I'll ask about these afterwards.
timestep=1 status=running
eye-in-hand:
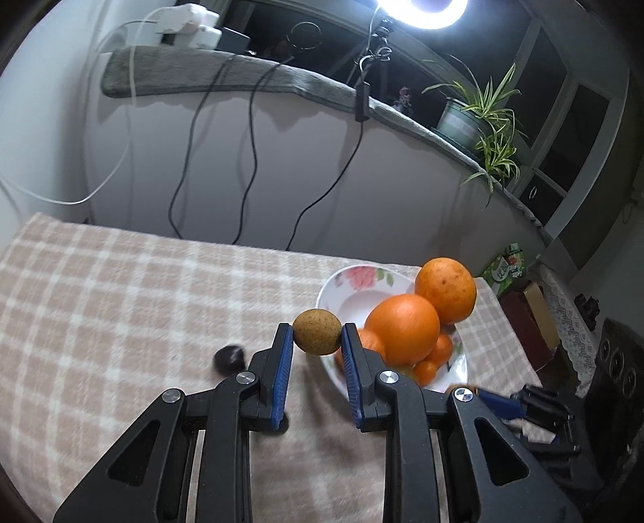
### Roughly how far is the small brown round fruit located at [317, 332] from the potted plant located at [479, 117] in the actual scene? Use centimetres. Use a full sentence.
The potted plant located at [479, 117] lies at a distance from the small brown round fruit located at [317, 332] of about 59.2 centimetres.

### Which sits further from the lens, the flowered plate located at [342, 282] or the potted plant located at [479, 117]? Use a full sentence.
Ranking the potted plant located at [479, 117] and the flowered plate located at [342, 282] by depth, the farther comes out as the potted plant.

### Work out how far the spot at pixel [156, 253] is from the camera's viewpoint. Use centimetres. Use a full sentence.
Seen from the camera, the spot at pixel [156, 253] lies at a depth of 20.6 centimetres.

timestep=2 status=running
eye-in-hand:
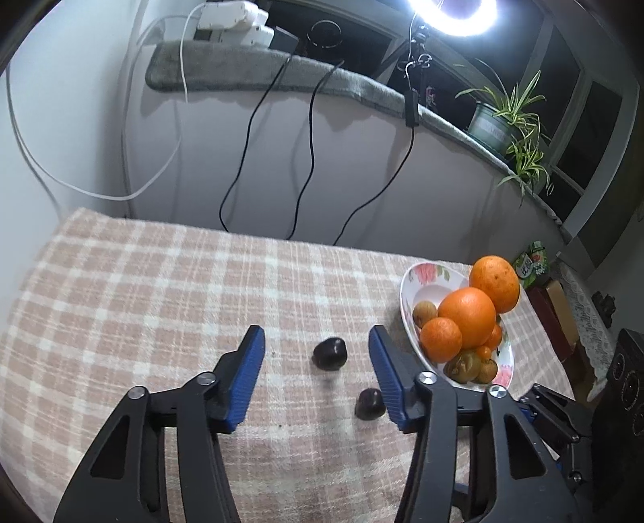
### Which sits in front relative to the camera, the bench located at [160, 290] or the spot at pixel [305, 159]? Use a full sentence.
Between the bench located at [160, 290] and the spot at pixel [305, 159], the lens is nearest to the bench located at [160, 290].

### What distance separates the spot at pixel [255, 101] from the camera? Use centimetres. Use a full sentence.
The spot at pixel [255, 101] is at a depth of 29.7 centimetres.

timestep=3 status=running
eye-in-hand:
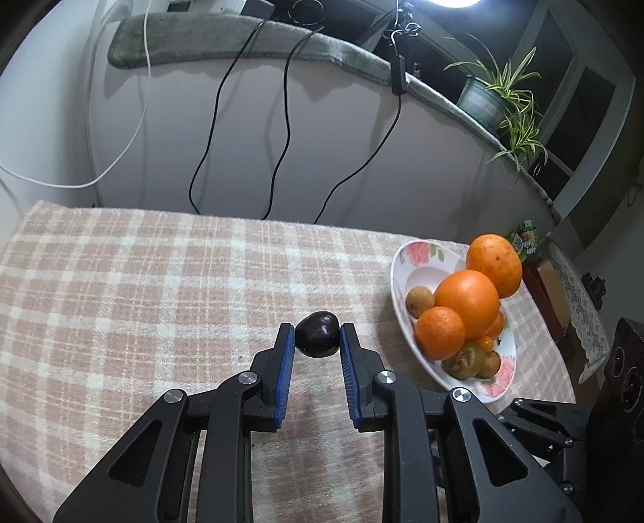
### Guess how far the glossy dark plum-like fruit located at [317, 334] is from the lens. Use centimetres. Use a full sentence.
The estimated depth of the glossy dark plum-like fruit located at [317, 334] from the camera is 11.9 centimetres.

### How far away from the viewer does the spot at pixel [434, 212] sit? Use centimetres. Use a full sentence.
The estimated depth of the spot at pixel [434, 212] from the camera is 54.4 centimetres.

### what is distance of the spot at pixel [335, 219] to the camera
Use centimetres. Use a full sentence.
From the lens, the spot at pixel [335, 219] is about 50.0 centimetres away.

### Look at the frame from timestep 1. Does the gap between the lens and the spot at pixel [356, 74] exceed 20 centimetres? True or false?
True

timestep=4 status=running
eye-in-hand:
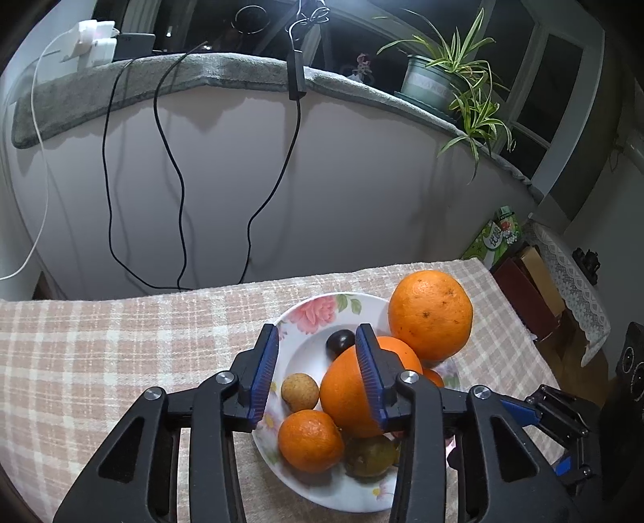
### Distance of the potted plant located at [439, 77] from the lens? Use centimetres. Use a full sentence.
The camera's distance to the potted plant located at [439, 77] comes out to 32.9 centimetres.

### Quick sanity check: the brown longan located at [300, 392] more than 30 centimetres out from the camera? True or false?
False

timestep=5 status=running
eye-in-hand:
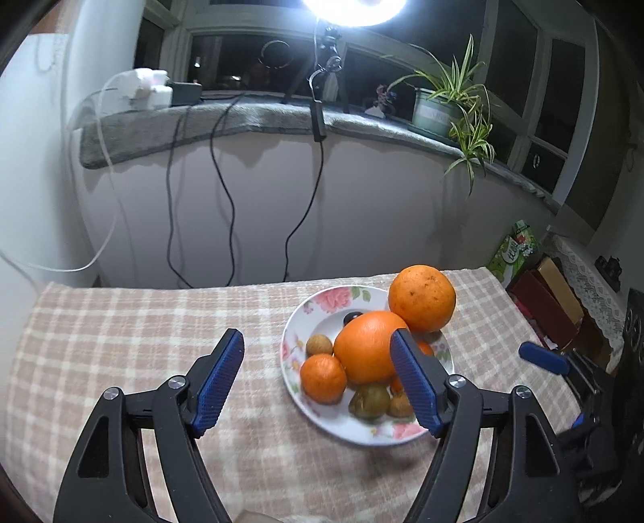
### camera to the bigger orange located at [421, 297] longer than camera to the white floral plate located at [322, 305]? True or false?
False

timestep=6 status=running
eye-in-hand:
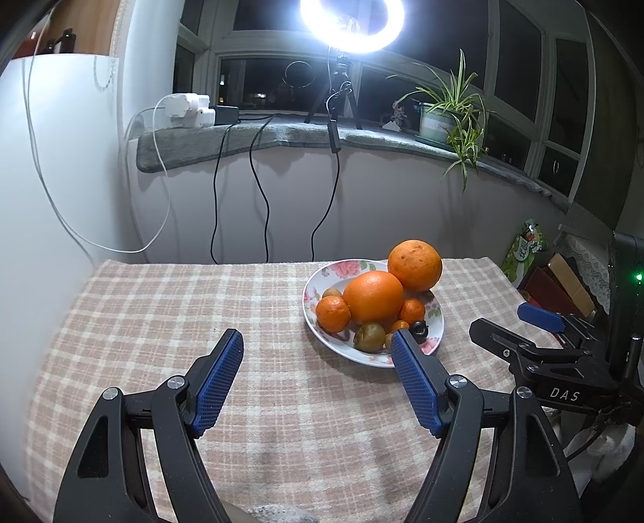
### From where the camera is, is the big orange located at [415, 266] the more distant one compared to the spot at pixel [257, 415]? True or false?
True

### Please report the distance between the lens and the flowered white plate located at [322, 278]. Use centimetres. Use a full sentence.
The image puts the flowered white plate located at [322, 278] at a depth of 32.2 centimetres.

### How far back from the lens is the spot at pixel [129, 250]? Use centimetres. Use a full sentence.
The camera sees the spot at pixel [129, 250] at a depth of 44.9 centimetres.

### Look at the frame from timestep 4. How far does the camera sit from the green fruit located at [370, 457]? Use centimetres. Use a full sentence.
Seen from the camera, the green fruit located at [370, 457] lies at a depth of 11.8 centimetres.

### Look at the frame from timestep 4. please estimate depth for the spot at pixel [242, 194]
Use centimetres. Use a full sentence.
The camera is separated from the spot at pixel [242, 194] by 34.9 centimetres.

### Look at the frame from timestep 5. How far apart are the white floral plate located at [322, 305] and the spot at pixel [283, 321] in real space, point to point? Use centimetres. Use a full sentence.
In the real scene, the white floral plate located at [322, 305] and the spot at pixel [283, 321] are separated by 4.8 centimetres, point to point.

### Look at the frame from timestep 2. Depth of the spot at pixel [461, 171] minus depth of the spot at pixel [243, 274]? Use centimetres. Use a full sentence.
The depth gap between the spot at pixel [243, 274] and the farther spot at pixel [461, 171] is 21.8 centimetres.

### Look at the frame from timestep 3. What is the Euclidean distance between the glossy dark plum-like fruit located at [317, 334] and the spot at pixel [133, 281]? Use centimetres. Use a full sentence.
The glossy dark plum-like fruit located at [317, 334] and the spot at pixel [133, 281] are 13.5 centimetres apart.

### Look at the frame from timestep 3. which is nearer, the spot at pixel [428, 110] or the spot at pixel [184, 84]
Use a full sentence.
Between the spot at pixel [428, 110] and the spot at pixel [184, 84], the lens is nearest to the spot at pixel [184, 84].

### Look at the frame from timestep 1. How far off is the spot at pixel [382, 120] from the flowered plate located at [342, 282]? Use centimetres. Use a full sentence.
Measured in 3D, the distance from the flowered plate located at [342, 282] to the spot at pixel [382, 120] is 29.2 centimetres.

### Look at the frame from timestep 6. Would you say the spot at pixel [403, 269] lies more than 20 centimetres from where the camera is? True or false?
True

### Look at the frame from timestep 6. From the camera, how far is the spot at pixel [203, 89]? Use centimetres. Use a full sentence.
Relative to the camera, the spot at pixel [203, 89] sits at a depth of 82.6 centimetres.

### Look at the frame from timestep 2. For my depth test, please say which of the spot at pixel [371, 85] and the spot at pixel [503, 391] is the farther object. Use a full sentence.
Depth comparison of the spot at pixel [371, 85] and the spot at pixel [503, 391]: the farther is the spot at pixel [371, 85].

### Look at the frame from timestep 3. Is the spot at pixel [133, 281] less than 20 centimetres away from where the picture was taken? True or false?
True

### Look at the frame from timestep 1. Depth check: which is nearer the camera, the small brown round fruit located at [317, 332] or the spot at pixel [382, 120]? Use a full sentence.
Between the spot at pixel [382, 120] and the small brown round fruit located at [317, 332], the nearer to the camera turns out to be the small brown round fruit located at [317, 332].

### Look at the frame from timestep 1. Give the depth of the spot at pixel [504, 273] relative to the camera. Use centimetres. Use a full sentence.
The camera sees the spot at pixel [504, 273] at a depth of 69.6 centimetres.

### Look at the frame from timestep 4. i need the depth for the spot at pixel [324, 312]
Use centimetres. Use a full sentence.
Relative to the camera, the spot at pixel [324, 312] sits at a depth of 20.0 centimetres.

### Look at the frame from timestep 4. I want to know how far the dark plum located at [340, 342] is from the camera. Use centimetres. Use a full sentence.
The range from the camera to the dark plum located at [340, 342] is 18.9 centimetres.

